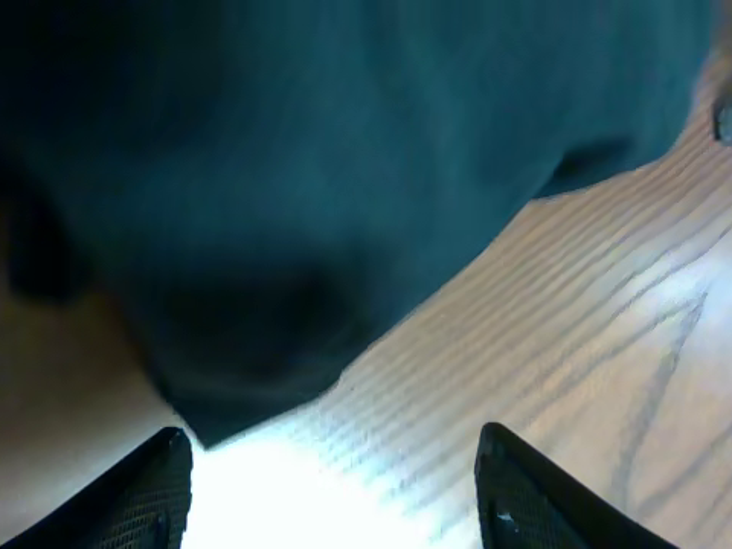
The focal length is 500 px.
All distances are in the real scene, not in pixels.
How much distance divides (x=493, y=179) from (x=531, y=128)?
0.044 ft

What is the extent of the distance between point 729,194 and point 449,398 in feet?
0.585

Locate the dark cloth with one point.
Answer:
[287, 168]

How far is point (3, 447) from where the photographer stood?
4.42 inches

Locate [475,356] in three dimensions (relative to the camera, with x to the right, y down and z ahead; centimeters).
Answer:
(3.7, 2.8, 17.6)

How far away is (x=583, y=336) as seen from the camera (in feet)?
0.655

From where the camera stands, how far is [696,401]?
228mm

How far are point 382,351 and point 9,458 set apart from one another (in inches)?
4.14

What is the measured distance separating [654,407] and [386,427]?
0.127m

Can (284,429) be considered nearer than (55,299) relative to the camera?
No

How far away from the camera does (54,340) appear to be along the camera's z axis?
4.66 inches

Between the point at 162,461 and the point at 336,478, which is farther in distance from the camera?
the point at 336,478

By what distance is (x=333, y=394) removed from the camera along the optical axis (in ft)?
0.498

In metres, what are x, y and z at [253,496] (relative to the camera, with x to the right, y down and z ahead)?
(-0.032, 0.064, 0.140)

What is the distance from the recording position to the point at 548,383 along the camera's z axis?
190 mm

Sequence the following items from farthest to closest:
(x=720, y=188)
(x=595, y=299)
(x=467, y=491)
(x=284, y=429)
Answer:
(x=720, y=188), (x=595, y=299), (x=467, y=491), (x=284, y=429)

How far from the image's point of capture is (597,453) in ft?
0.656

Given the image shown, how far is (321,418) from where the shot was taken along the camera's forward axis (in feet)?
0.492
